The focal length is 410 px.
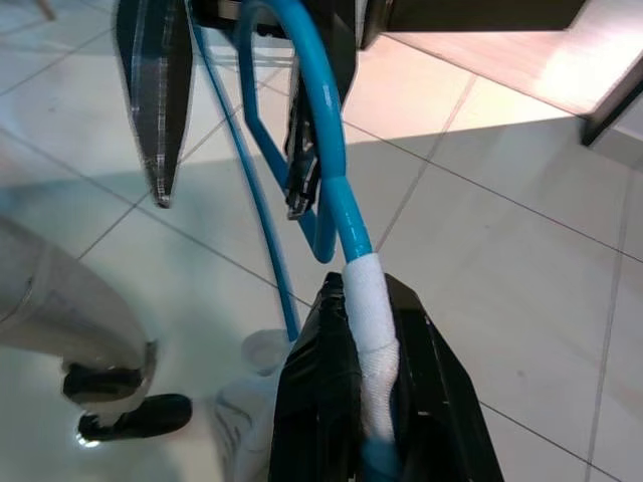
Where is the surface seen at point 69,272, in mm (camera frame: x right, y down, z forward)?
(-212, 30, 341)

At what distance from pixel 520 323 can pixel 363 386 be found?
88.7 cm

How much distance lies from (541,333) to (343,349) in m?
0.905

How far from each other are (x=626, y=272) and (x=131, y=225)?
3.659ft

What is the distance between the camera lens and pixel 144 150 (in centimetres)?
10.3

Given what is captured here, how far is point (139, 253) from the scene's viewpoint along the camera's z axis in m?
0.853

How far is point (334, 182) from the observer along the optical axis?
3.28 inches

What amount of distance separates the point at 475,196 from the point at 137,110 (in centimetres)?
99.2

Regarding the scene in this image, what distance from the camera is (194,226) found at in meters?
0.893

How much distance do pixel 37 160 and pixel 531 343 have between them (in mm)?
1165

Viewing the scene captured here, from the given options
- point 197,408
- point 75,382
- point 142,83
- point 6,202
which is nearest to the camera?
point 142,83

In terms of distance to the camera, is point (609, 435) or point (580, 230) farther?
point (580, 230)

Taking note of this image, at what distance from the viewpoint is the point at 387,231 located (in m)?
0.922

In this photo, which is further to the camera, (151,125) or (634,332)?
(634,332)

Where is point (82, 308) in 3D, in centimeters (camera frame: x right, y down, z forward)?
(-20.4, 6.2, 34.7)

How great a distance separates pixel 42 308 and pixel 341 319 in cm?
32.6

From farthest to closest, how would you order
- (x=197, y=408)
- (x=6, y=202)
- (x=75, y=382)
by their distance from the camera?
1. (x=6, y=202)
2. (x=197, y=408)
3. (x=75, y=382)

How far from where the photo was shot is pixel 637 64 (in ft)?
3.365

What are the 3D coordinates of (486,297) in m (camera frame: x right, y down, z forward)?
(0.353, 0.130, 0.859)

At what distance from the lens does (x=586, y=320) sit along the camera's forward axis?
33.66 inches

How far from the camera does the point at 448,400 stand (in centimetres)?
6.4

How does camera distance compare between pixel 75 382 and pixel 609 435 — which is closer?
pixel 75 382

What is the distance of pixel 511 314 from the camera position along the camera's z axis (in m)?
0.847
